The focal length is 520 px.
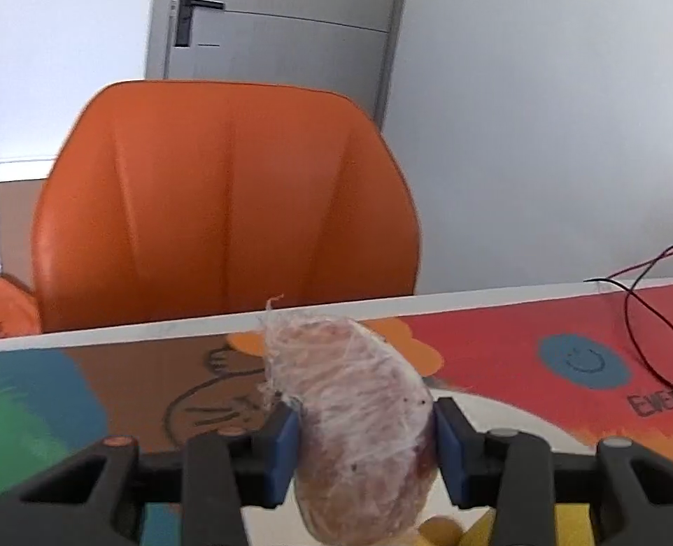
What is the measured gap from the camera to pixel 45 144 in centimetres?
148.9

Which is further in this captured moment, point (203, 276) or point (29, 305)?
point (29, 305)

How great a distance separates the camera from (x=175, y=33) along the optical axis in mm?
1507

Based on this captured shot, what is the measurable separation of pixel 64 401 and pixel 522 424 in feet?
0.945

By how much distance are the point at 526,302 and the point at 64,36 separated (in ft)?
5.147

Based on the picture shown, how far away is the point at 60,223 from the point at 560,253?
105.3 cm

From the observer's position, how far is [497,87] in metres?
1.326

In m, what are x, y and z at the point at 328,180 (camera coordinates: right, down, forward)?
(-0.011, -0.118, 0.660)

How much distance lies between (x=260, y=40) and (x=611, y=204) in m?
1.238

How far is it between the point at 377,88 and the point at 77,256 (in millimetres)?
1575

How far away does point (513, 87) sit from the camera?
126.9cm

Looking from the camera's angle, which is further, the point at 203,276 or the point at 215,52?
the point at 215,52

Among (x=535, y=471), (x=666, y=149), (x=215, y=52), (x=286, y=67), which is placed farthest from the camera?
(x=286, y=67)

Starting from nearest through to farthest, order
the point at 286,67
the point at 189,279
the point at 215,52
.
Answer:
1. the point at 189,279
2. the point at 215,52
3. the point at 286,67

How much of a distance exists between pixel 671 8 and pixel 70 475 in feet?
3.832

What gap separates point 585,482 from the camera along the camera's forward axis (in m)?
0.089

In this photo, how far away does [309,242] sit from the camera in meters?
0.672

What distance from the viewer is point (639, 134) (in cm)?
92.3

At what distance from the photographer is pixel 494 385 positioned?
38.4 centimetres

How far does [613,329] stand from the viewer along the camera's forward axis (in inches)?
19.48

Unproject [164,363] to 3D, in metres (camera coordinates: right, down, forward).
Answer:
(-0.124, 0.064, 0.356)

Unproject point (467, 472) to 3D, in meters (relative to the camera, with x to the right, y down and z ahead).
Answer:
(0.026, 0.040, 0.097)

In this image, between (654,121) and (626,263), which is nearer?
(654,121)
